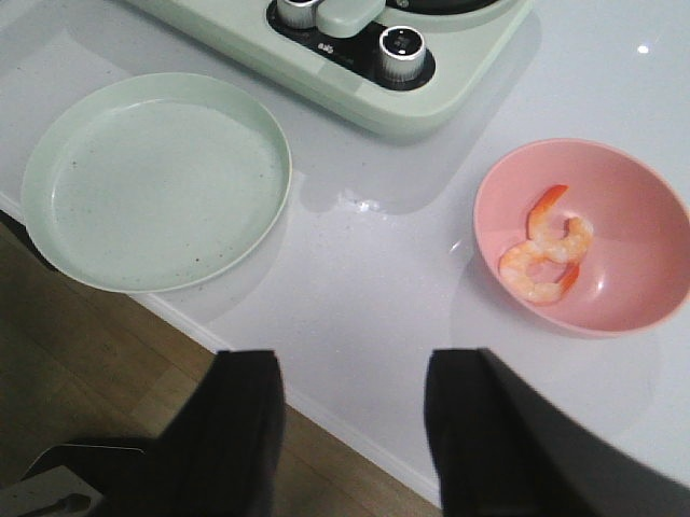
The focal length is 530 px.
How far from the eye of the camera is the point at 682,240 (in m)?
0.332

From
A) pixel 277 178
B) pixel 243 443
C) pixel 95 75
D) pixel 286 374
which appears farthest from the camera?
pixel 95 75

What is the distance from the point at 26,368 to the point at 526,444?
1.284 meters

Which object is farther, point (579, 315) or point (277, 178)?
point (277, 178)

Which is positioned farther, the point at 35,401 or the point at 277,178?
the point at 35,401

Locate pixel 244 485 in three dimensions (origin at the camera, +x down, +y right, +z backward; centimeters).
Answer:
(3.3, -1.4, -7.4)

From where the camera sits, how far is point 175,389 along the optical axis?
1.119m

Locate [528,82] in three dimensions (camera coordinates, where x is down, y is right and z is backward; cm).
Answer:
(-14.0, 16.0, -45.7)

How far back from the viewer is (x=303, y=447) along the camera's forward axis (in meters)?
1.061

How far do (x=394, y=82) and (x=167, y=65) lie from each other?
0.205 metres

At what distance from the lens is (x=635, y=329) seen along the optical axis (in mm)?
299

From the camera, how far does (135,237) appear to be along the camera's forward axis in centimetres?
37.2

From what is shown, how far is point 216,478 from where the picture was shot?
0.246 feet

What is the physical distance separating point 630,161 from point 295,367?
256mm

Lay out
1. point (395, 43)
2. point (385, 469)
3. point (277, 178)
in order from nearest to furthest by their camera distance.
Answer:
point (385, 469) < point (395, 43) < point (277, 178)

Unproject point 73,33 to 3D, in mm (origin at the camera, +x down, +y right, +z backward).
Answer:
(-184, -232, -464)

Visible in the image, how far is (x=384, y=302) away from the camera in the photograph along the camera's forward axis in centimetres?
36.4

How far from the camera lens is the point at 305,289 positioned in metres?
0.364

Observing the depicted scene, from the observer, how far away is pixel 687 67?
1.547 feet

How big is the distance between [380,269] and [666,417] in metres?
0.203

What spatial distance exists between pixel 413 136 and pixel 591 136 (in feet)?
0.521

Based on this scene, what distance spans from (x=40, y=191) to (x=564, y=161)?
1.203 feet

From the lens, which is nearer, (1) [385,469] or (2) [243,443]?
(2) [243,443]
